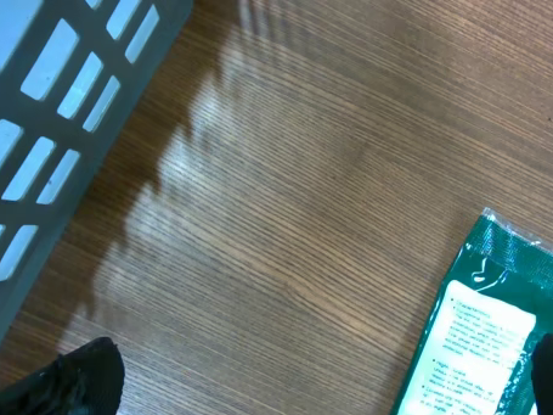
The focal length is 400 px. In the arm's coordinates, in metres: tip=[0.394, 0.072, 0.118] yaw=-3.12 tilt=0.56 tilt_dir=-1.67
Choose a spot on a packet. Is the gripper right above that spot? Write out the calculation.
Packet: at (523, 291)
Spot straight below the gripper: (308, 302)
Offset right in the image ≈ 0.126 m
Offset up in the image ≈ 0.006 m
Image right, in the arm's axes = (cos(yaw), sin(yaw)) = (cos(-3.12), sin(-3.12)) = (-1.000, -0.022)
Image up, in the arm's axes = (-sin(yaw), cos(yaw)) = (0.022, -1.000)
Move = offset right × image right + offset up × image up = 0.126 × (-1.000, -0.022) + 0.006 × (0.022, -1.000) = (-0.126, -0.009) m
New position = tip + move = (0.394, 0.072) + (-0.126, -0.009) = (0.268, 0.063) m
Distance to move = √((-0.126)² + (-0.009)²) = 0.126 m
Lined up (within 0.02 m)? 0.126 ≥ 0.02, so no
